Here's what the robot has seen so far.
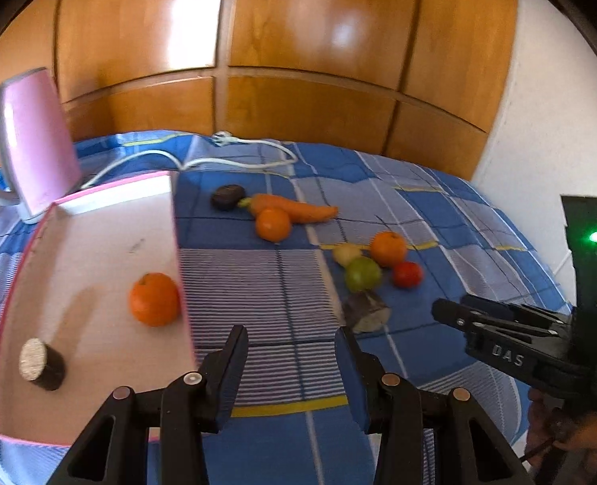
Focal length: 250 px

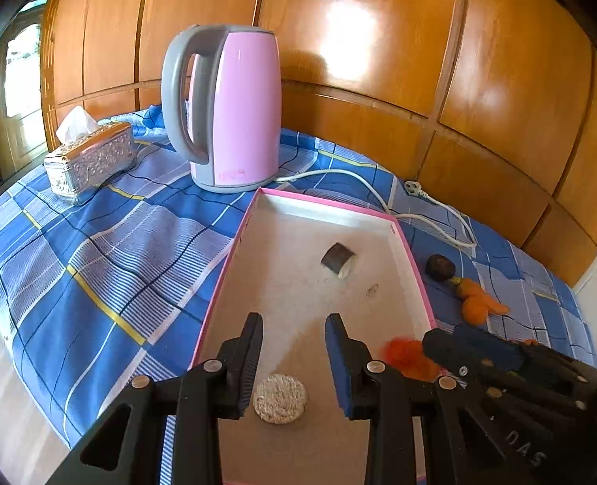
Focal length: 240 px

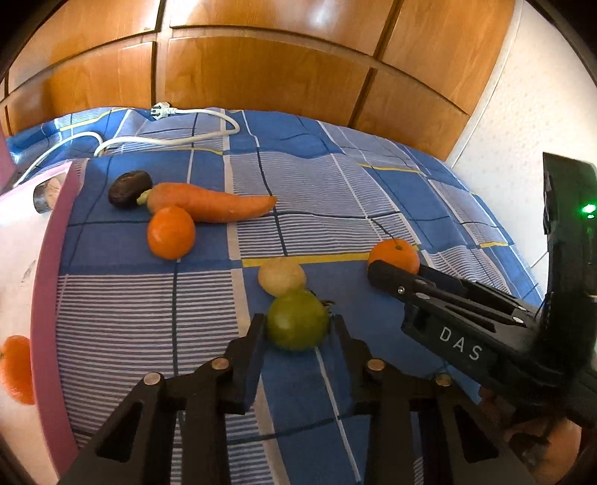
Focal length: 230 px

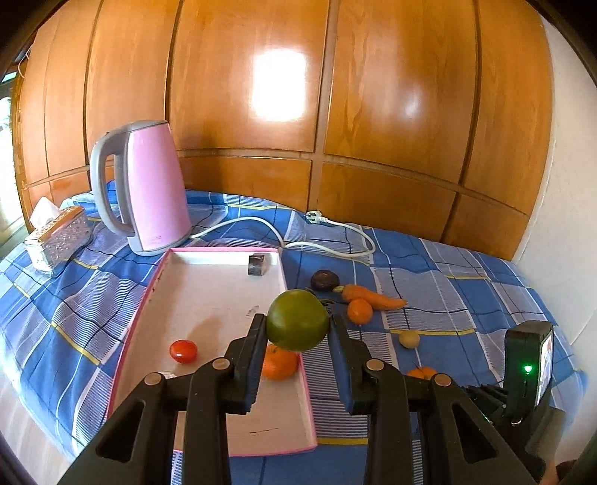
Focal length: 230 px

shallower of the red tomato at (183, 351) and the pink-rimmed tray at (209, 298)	The red tomato.
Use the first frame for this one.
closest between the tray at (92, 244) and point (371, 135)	The tray at (92, 244).
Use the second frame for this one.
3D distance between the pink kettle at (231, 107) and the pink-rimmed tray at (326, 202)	17.2 centimetres.
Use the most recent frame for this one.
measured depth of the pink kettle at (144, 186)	30.6 centimetres.
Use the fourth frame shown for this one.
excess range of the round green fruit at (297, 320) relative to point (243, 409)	4.4 centimetres.
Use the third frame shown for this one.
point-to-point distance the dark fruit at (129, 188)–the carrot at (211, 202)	7.8 centimetres.
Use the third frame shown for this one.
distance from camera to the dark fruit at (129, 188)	14.6 centimetres.
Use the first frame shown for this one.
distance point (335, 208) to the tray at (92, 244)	28.4 centimetres.
